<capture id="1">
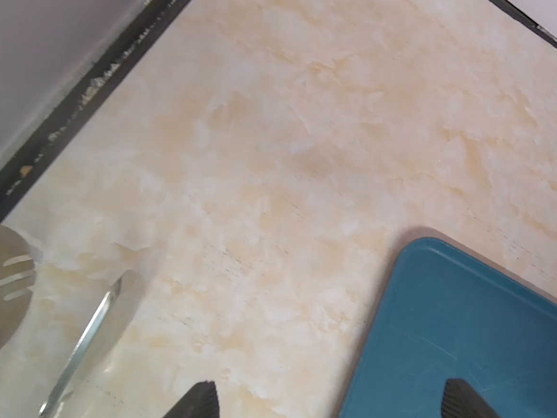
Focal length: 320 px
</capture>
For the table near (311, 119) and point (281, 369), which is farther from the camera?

the table near (311, 119)

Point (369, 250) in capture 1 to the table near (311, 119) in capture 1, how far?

12.8 cm

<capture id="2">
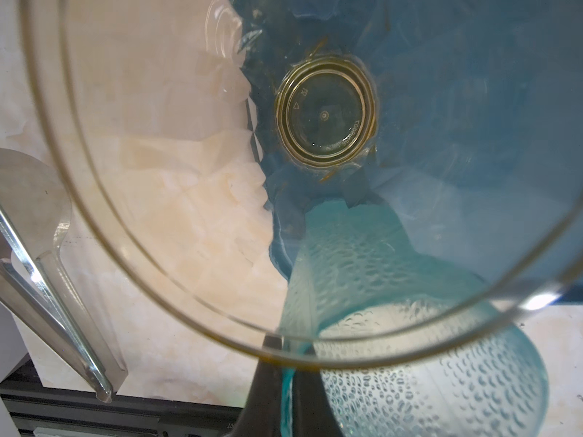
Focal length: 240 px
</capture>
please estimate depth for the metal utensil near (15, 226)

16.5 cm

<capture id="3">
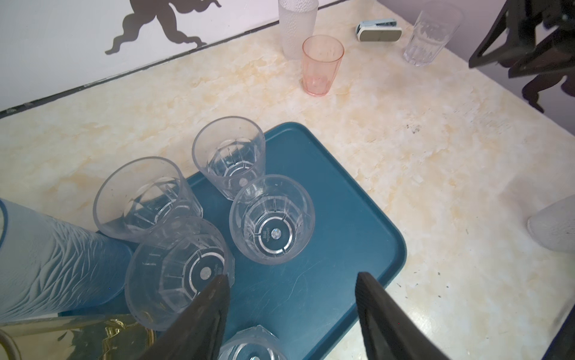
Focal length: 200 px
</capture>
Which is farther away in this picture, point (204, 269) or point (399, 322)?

point (204, 269)

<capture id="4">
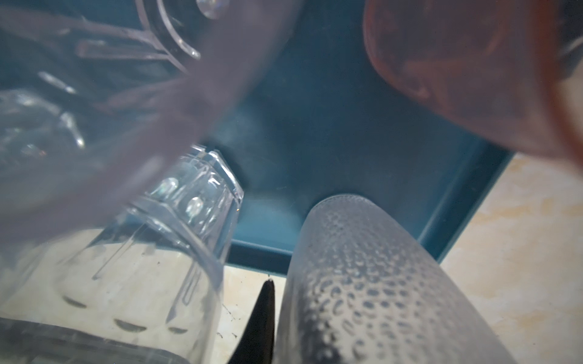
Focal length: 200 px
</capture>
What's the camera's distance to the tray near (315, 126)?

10.2 cm

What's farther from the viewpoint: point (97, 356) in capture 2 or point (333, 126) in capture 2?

point (97, 356) in capture 2

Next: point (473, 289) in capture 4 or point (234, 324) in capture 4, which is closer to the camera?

point (473, 289) in capture 4

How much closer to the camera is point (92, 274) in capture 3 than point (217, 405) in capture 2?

9.4 cm

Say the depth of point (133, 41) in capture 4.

9.1 cm

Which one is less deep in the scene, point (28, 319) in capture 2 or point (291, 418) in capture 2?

point (291, 418) in capture 2

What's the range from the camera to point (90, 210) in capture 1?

27.3 cm

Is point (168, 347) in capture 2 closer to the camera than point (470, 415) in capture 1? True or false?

false

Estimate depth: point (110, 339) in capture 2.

25.3 cm

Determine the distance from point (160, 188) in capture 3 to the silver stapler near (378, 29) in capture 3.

54.5 cm

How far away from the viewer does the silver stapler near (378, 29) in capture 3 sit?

47.5 cm

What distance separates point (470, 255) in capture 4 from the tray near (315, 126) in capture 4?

13.1 cm

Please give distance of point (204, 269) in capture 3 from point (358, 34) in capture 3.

55.4 cm

